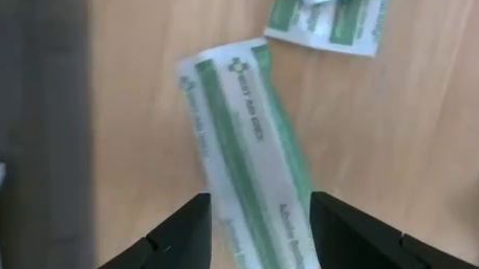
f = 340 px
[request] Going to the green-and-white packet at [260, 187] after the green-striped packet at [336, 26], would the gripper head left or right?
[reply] Left
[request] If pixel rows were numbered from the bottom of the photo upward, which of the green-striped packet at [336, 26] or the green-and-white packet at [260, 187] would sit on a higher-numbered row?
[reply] The green-striped packet
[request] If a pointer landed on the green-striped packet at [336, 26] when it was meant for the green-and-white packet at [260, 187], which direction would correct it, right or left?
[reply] Left
